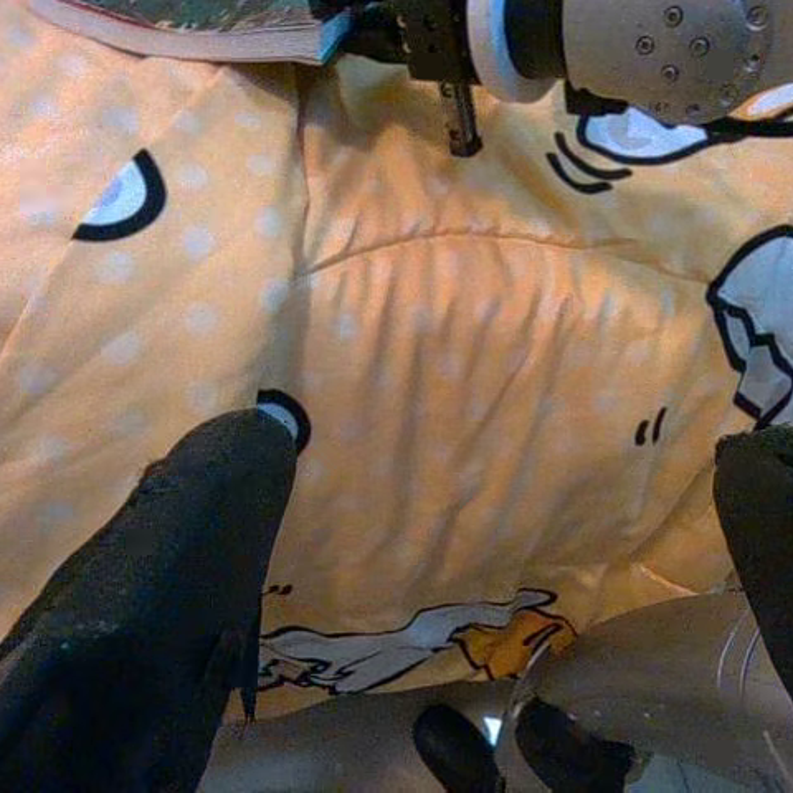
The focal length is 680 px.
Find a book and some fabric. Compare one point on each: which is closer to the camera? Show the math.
Book: at (261, 32), depth ≈ 26.2 cm
Fabric: at (521, 334), depth ≈ 29.1 cm
Compare the depths: 26.2 < 29.1
Closer: book
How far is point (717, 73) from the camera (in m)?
0.198
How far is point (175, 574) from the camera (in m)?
0.063
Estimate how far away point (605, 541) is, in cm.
39.9
